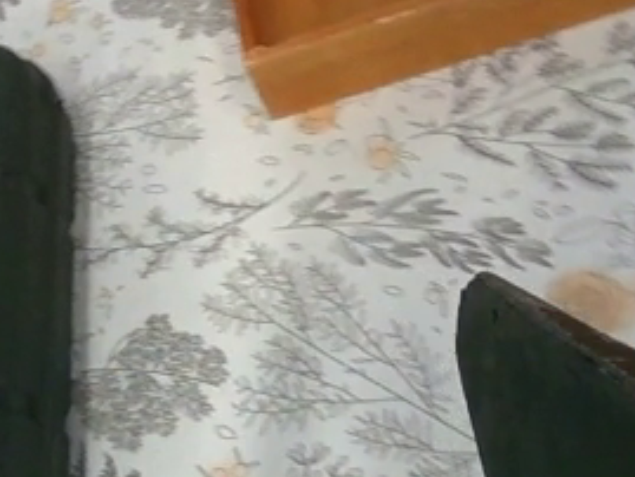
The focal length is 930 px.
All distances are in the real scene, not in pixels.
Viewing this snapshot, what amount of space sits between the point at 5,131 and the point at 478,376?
29.3 cm

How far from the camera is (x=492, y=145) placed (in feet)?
1.323

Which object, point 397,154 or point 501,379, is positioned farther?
point 397,154

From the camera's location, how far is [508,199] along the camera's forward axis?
15.47 inches

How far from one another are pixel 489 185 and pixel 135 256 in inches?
6.24

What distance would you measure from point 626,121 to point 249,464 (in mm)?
207

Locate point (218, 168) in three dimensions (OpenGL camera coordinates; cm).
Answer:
(-4.7, 3.3, -42.7)

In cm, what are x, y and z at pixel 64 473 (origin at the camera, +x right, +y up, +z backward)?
(-10.2, -9.4, -36.7)

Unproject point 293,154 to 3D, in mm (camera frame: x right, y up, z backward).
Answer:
(-11, 38, -422)

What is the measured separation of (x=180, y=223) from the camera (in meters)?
0.420

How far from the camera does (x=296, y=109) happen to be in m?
0.426

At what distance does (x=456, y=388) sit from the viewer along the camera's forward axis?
0.369 meters

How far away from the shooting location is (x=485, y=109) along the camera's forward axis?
1.345ft

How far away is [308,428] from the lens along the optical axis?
374 millimetres

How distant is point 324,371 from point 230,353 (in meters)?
0.041

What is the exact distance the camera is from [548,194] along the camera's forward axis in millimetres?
390

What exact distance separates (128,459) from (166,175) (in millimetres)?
131

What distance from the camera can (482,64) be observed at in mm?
418
